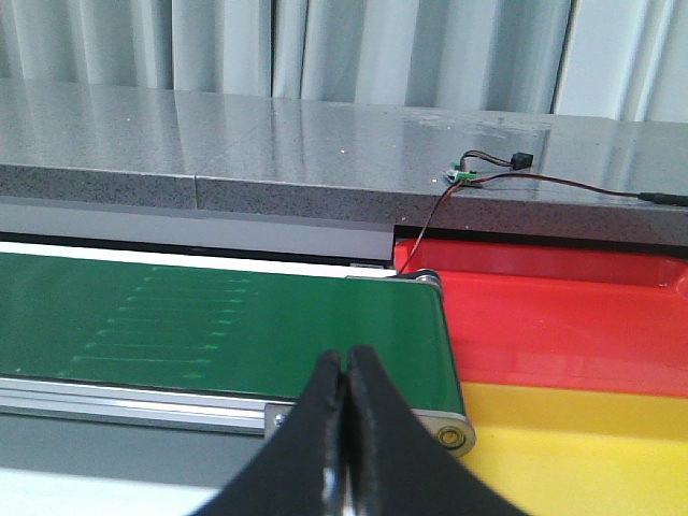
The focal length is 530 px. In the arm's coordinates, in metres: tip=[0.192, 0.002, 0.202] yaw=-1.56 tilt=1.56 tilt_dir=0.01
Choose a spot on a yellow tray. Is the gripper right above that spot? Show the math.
Yellow tray: at (562, 452)
Going straight down, the gripper lands: below the picture
Gap right in the picture ~ 0.149 m
Gap up in the picture ~ 0.191 m
Picture right, in the arm's axes = (cos(yaw), sin(yaw)) = (cos(-1.56), sin(-1.56)) = (0.011, -1.000)
Picture up, in the arm's axes = (-sin(yaw), cos(yaw)) = (1.000, 0.011)
Move = gap right * picture right + gap up * picture up = 0.149 * (0.011, -1.000) + 0.191 * (1.000, 0.011) = (0.193, -0.147) m
Goal = tip + move = (0.192, 0.002) + (0.193, -0.147) = (0.385, -0.145) m
Distance to move = sqrt(0.193**2 + (-0.147)**2) = 0.243 m
Lined up (within 0.02 m)? 0.243 >= 0.02, so no
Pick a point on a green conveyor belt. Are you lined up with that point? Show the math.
Green conveyor belt: at (80, 319)
Going straight down, the gripper lands: below the picture
Gap right in the picture ~ -0.178 m
Gap up in the picture ~ 0.217 m
Picture right, in the arm's axes = (cos(yaw), sin(yaw)) = (cos(-1.56), sin(-1.56)) = (0.011, -1.000)
Picture up, in the arm's axes = (-sin(yaw), cos(yaw)) = (1.000, 0.011)
Move = gap right * picture right + gap up * picture up = -0.178 * (0.011, -1.000) + 0.217 * (1.000, 0.011) = (0.215, 0.180) m
Goal = tip + move = (0.192, 0.002) + (0.215, 0.180) = (0.407, 0.182) m
Distance to move = sqrt(0.215**2 + 0.180**2) = 0.280 m
Lined up (within 0.02 m)? 0.280 >= 0.02, so no
